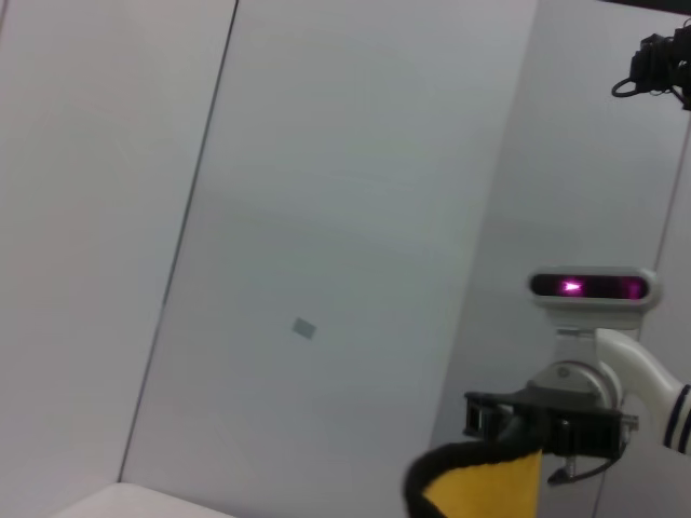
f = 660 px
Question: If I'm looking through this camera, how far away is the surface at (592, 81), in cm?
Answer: Approximately 122 cm.

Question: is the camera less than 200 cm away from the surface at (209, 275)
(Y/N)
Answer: Y.

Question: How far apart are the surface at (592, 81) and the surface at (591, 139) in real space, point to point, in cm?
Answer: Approximately 11 cm.

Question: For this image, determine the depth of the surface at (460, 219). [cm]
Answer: Approximately 90 cm.

